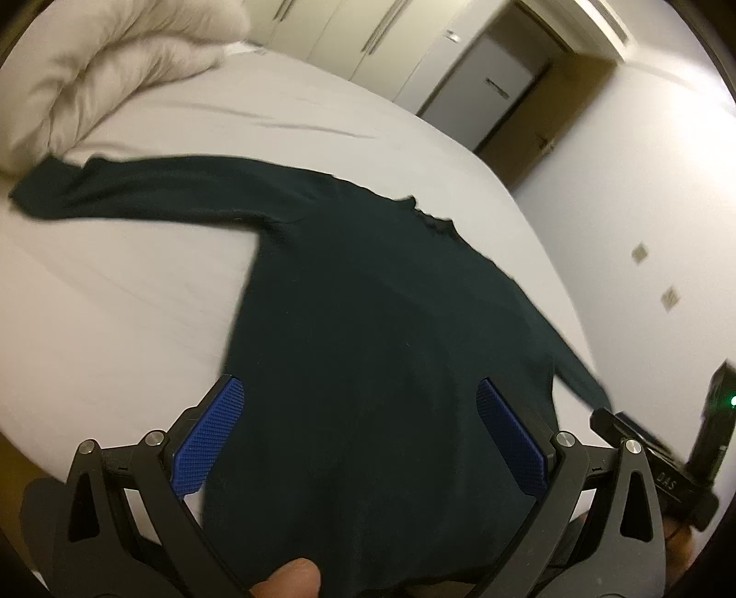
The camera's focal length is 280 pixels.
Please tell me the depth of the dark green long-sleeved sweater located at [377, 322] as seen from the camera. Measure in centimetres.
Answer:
28.7 centimetres
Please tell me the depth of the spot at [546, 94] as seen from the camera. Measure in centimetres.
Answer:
172.1 centimetres
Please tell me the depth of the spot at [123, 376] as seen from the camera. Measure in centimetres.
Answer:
14.6 centimetres
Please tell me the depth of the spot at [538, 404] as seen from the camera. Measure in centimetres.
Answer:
34.8 centimetres
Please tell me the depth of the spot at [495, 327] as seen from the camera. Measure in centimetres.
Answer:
39.4 centimetres
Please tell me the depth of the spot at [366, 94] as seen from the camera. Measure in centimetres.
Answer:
112.8 centimetres
